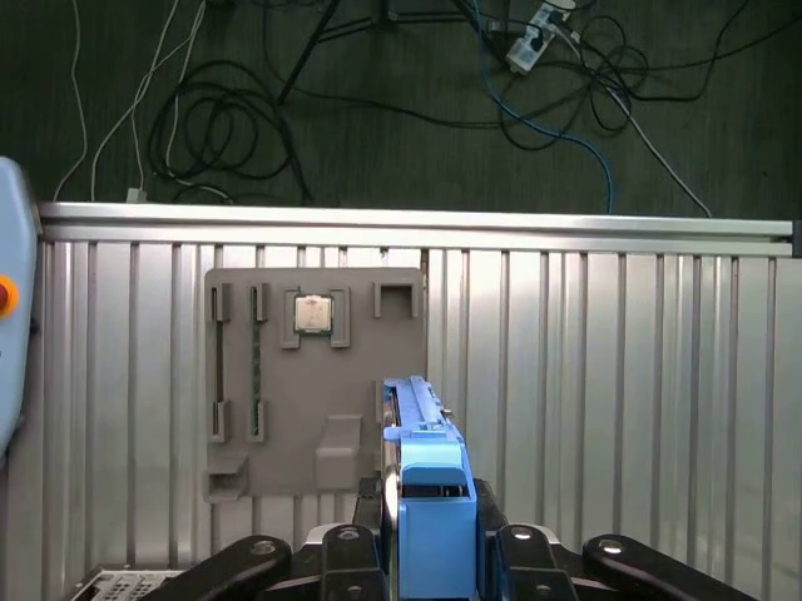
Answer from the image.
Q: Determine whether the square silver processor chip is narrower than 0.7 in.
A: no
